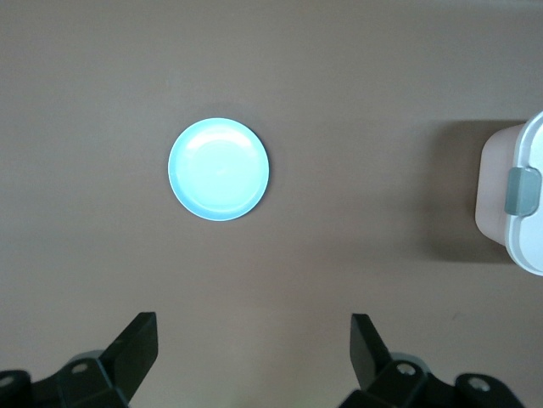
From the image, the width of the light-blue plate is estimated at 186 millimeters.
